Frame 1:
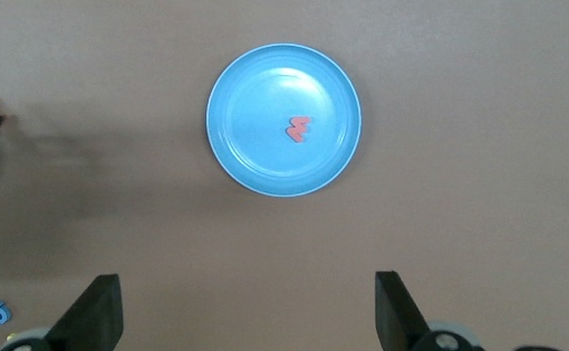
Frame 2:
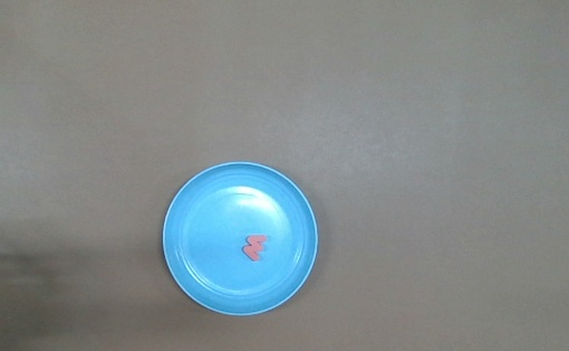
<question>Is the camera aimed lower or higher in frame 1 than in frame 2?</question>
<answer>lower</answer>
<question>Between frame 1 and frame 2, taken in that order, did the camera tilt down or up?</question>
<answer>up</answer>
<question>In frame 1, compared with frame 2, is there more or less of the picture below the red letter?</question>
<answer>more</answer>
